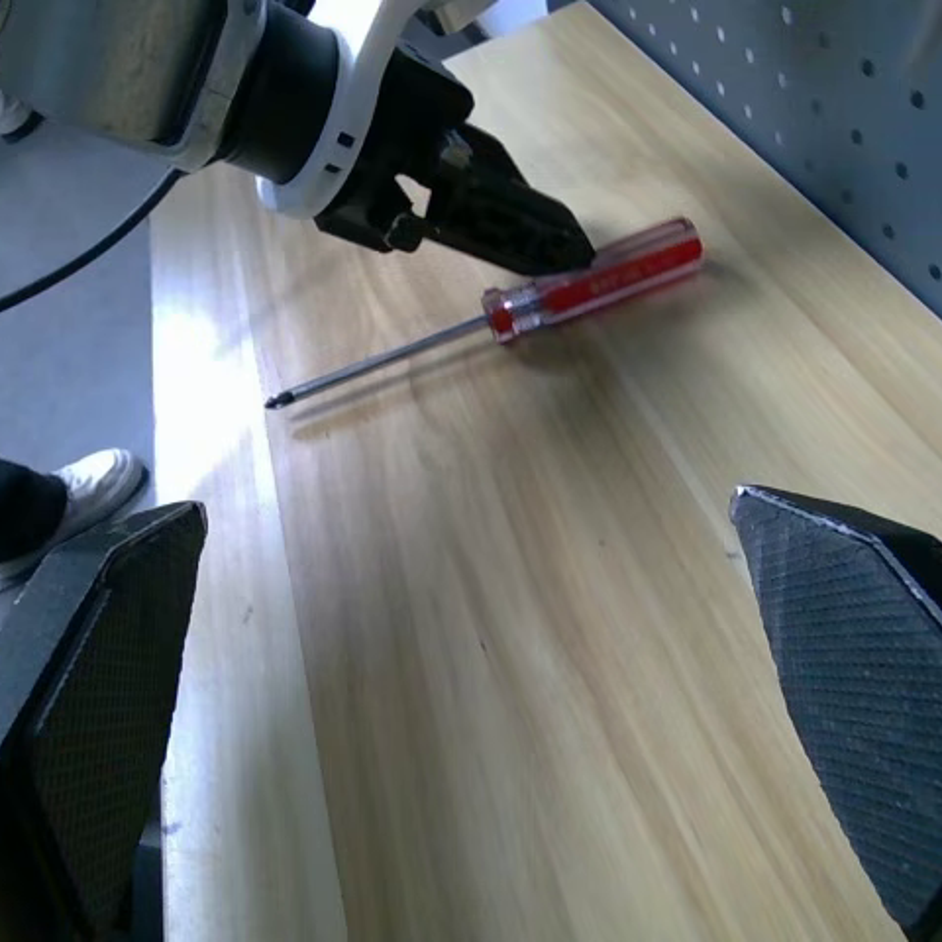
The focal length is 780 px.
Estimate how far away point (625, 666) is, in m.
0.216
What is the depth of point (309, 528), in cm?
28.3
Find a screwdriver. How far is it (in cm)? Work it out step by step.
Location: (656, 256)
Opposite edges: (265, 405), (700, 240)
Apparent span = sqrt((700 - 265)^2 + (405 - 240)^2) = 465 px
Actual span ≈ 18.2 cm
Distance = focal length * actual span / apparent span = 780 * 18.2 / 465 = 30.5 cm
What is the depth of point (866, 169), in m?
0.260
